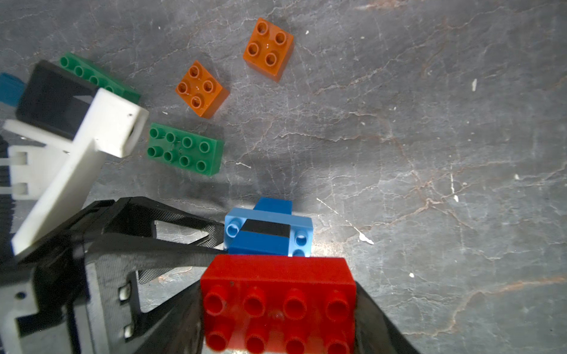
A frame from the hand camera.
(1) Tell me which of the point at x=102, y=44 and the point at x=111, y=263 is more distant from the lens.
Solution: the point at x=102, y=44
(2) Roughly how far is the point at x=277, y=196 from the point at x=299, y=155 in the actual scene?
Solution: approximately 0.04 m
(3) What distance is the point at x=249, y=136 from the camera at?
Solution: approximately 0.19 m
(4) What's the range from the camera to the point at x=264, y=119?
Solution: approximately 0.19 m
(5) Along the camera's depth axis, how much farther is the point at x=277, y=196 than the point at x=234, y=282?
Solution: approximately 0.12 m
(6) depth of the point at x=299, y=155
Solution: approximately 0.19 m
